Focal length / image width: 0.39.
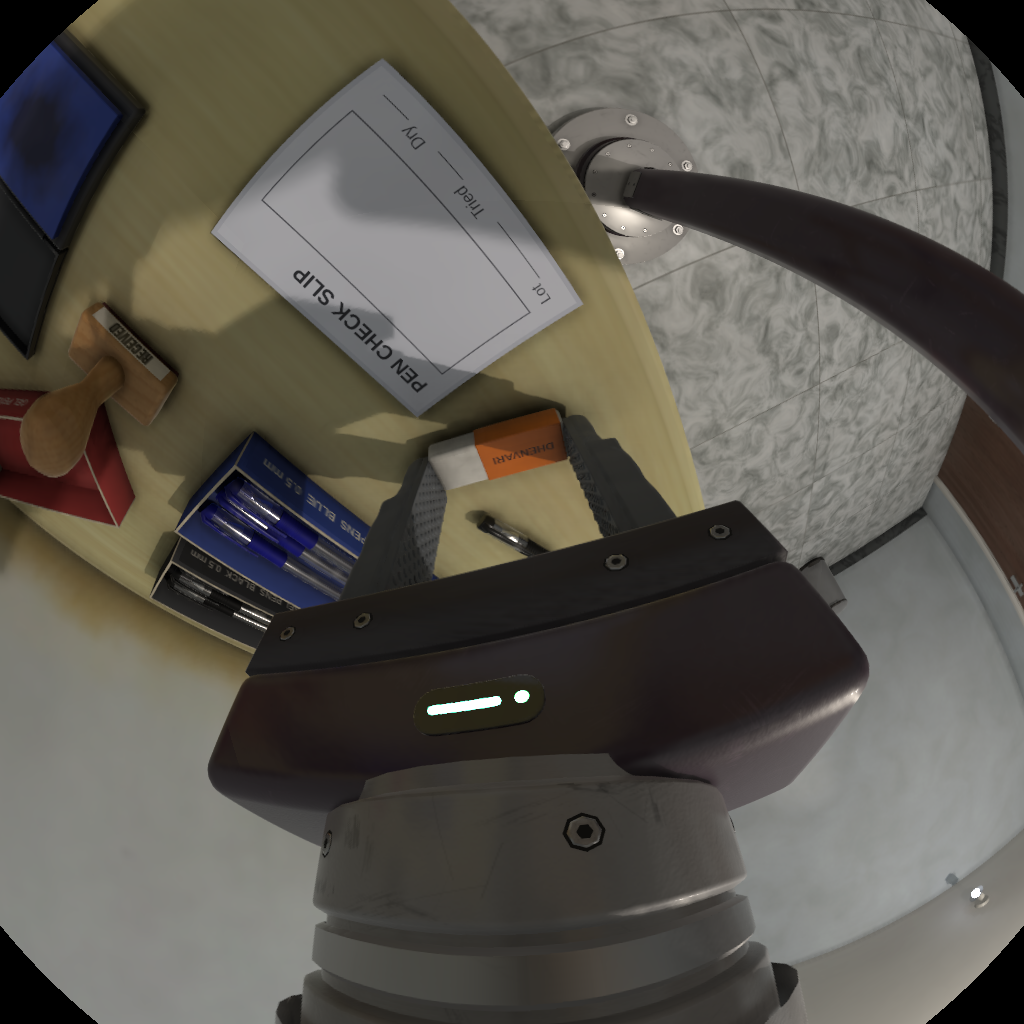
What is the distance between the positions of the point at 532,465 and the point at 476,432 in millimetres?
30

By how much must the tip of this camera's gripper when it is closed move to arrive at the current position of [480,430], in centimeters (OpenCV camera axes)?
(-0.9, -1.2, -0.9)

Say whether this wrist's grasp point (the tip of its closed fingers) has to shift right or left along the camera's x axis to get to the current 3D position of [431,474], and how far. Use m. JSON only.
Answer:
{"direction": "left", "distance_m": 0.031}

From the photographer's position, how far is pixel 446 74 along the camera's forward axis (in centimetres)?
7.0

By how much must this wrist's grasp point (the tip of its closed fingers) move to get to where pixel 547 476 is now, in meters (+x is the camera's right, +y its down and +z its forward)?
(0.024, 0.006, 0.027)

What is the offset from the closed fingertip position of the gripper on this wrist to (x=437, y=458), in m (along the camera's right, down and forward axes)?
(-0.028, 0.001, -0.012)

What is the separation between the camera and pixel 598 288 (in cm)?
13.8

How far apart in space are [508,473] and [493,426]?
0.076ft

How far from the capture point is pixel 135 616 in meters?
0.243

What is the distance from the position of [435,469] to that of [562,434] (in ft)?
0.193

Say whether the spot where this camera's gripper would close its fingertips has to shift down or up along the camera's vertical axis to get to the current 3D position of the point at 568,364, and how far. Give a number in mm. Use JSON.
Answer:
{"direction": "up", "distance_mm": 39}

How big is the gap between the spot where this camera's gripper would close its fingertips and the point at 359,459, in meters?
0.071

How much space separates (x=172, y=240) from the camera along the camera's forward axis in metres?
0.087

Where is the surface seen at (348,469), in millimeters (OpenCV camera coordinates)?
(-83, -22, 189)

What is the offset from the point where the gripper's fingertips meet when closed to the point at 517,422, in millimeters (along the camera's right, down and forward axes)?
(7, -15, -12)

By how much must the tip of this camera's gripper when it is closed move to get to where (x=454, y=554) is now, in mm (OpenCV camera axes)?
(-32, 52, 68)

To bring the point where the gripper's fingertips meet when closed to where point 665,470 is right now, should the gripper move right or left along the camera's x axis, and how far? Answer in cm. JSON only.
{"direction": "right", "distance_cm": 9.4}

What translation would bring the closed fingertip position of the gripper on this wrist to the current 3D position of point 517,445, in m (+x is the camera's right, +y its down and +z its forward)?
(0.007, -0.005, -0.012)

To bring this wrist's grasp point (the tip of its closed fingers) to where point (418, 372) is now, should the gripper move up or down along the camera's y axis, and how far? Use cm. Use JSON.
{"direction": "up", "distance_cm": 3.2}

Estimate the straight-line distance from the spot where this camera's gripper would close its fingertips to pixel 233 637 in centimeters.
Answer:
27.4
